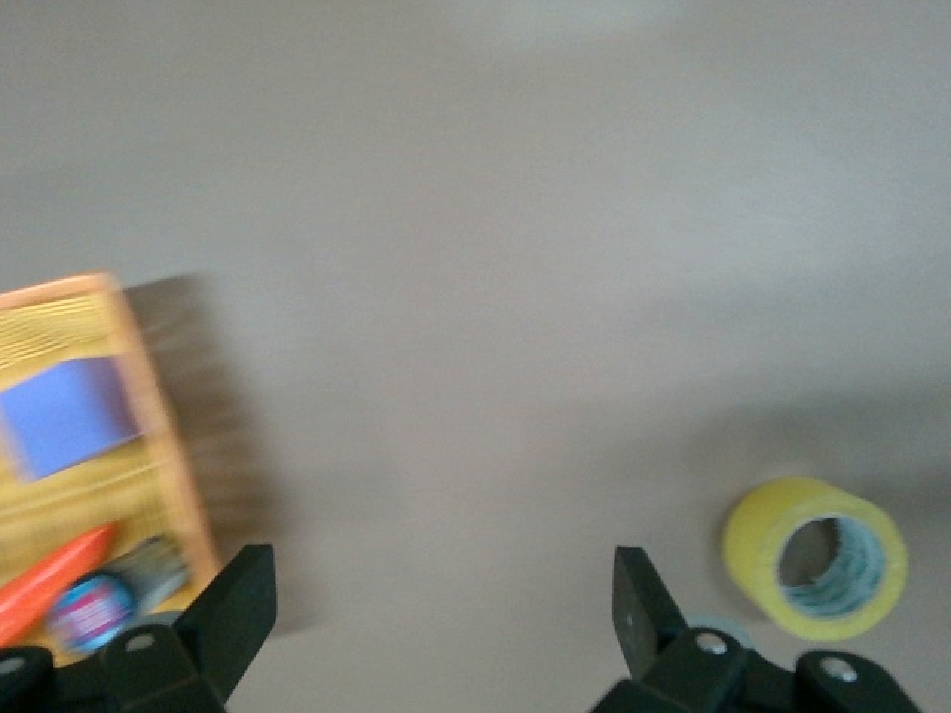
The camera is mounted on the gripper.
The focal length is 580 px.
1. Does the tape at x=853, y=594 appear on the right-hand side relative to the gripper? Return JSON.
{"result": true}
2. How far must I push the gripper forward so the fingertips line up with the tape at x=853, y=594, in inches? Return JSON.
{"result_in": 9.5}
